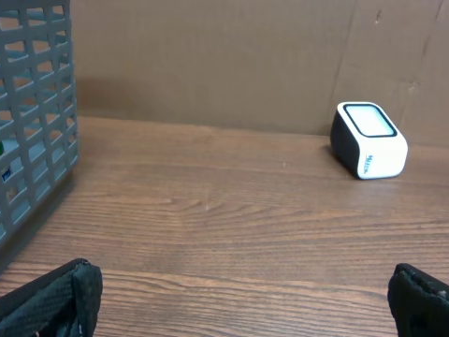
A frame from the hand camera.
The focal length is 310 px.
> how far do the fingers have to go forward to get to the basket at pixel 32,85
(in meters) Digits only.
0.208
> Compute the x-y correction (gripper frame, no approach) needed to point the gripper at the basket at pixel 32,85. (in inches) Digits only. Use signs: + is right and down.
[-7.5, -0.8]
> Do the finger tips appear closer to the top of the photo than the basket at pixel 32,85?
no
